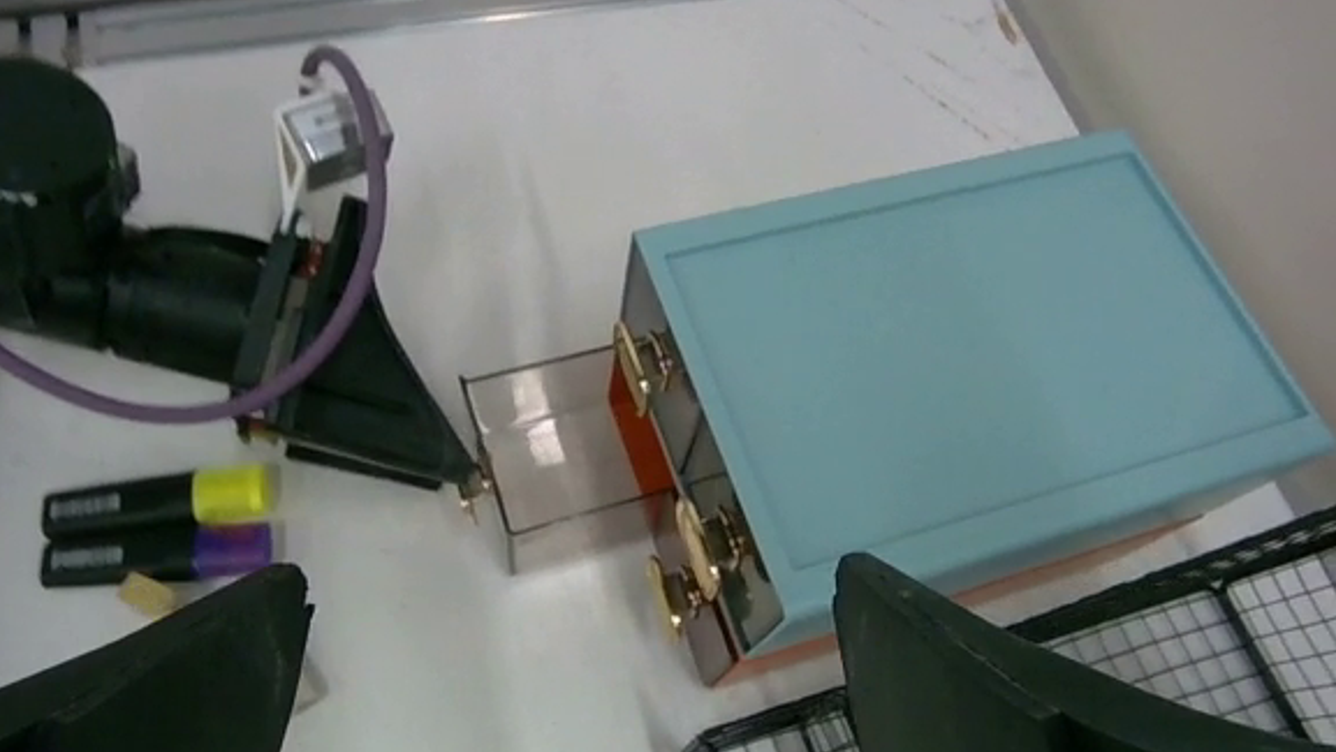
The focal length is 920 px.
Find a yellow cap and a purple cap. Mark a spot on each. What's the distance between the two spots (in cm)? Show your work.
Yellow cap: pixel (230, 496), depth ≈ 44.2 cm
Purple cap: pixel (230, 549), depth ≈ 43.0 cm
Gap across the image ≈ 2.5 cm
Depth gap = 44.2 − 43.0 = 1.2 cm
Distance = √(gap across the image² + depth gap²) = √(2.5² + 1.2²) = 2.8 cm
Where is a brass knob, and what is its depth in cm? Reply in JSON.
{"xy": [677, 593], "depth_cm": 40.2}
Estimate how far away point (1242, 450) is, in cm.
33.6
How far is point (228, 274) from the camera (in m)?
0.373
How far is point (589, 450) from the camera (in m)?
0.481
